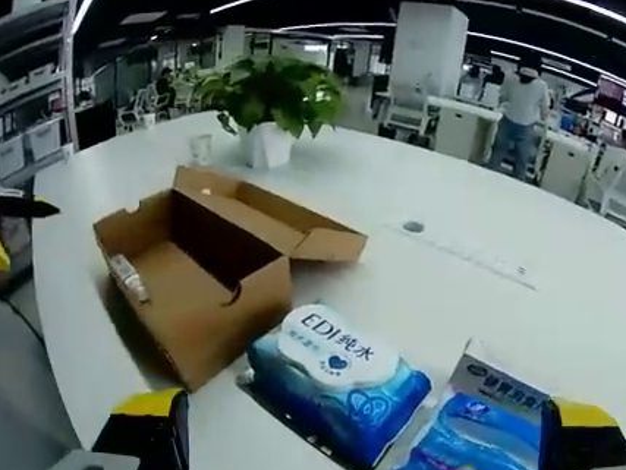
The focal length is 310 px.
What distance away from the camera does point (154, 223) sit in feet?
1.549

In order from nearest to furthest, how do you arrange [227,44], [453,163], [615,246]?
1. [615,246]
2. [453,163]
3. [227,44]

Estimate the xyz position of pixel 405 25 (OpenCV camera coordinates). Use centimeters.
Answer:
(140.5, -366.9, 429.2)

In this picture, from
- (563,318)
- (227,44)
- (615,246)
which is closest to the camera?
(563,318)

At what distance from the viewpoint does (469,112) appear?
269.3 centimetres

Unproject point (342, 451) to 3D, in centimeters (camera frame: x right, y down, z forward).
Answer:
(1.7, 17.8, 20.9)

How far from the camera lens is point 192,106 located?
4978mm

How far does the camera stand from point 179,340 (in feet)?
0.768

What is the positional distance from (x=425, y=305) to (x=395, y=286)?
5.2cm

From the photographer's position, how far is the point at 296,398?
0.236 metres

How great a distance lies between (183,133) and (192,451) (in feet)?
4.321

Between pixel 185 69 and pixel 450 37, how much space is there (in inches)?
197.95

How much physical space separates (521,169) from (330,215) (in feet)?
8.319

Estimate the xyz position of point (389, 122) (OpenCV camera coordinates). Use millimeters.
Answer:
(854, -1340, 3395)

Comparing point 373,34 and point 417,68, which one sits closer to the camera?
point 417,68

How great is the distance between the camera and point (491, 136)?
2813 millimetres

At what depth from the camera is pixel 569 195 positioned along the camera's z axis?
86.97 inches

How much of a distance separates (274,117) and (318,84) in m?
0.144

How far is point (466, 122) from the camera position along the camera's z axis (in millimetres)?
2751

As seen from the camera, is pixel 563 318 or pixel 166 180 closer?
pixel 563 318

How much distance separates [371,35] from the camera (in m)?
5.073

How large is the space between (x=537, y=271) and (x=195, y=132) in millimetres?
1339

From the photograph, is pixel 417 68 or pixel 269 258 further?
pixel 417 68
